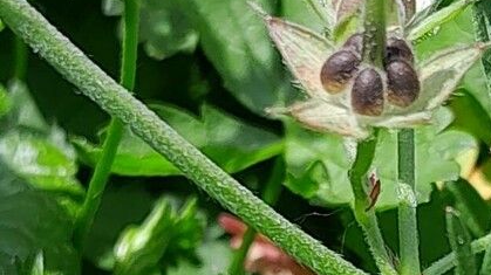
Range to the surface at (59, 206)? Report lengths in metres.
about 0.150 metres
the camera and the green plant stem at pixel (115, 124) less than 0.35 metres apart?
yes
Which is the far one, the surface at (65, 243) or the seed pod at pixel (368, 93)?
the surface at (65, 243)
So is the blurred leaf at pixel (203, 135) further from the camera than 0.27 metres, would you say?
no
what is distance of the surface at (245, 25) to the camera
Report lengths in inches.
about 6.2 inches
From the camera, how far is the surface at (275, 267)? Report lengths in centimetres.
about 16.0 centimetres
